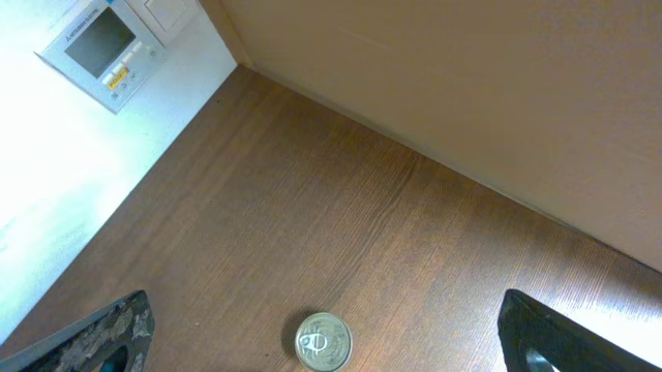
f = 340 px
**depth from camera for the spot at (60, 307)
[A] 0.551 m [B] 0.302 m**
A

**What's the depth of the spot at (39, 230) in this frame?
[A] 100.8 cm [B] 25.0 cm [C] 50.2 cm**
C

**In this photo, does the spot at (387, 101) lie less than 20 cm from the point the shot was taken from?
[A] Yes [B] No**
B

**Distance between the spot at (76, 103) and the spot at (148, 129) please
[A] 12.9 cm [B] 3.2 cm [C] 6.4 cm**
A

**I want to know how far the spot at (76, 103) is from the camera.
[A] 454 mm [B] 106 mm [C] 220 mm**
A

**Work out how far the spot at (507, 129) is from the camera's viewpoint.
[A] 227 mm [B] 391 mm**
B

